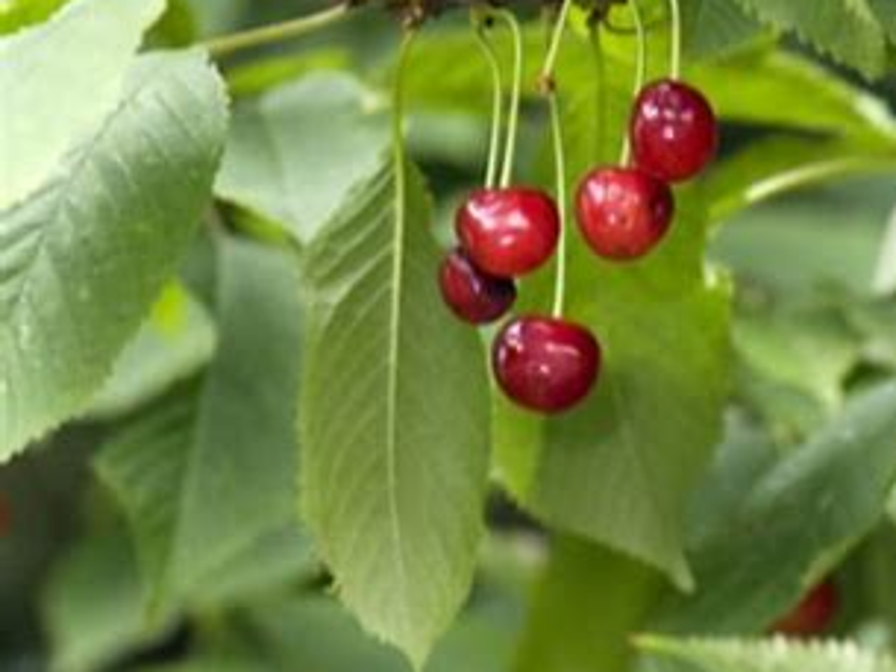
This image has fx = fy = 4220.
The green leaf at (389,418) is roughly 3.1 cm across.
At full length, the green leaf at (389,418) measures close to 8.3 cm.
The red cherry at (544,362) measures 1.8 cm across.
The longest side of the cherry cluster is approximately 5.9 cm.
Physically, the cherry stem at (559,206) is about 3.9 cm in length.
